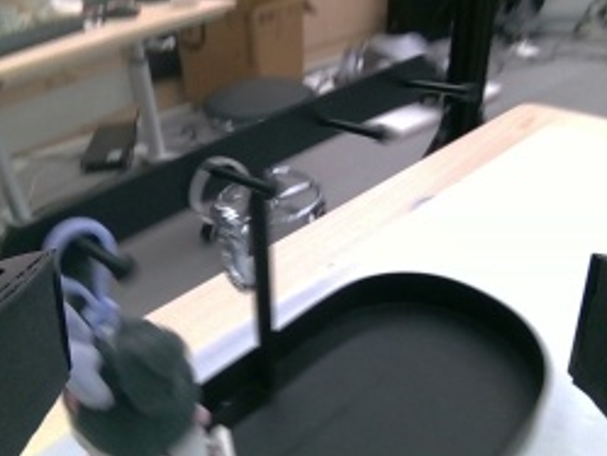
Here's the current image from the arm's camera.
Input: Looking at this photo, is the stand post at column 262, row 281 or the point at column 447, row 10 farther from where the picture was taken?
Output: point at column 447, row 10
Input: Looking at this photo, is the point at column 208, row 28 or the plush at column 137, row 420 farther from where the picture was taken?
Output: point at column 208, row 28
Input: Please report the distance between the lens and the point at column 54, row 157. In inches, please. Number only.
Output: 89.6
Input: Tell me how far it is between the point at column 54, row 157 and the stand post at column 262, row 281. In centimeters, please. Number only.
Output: 227.6
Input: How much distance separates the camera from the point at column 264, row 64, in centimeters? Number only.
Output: 223.0
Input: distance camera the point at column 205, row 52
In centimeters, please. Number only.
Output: 235.7
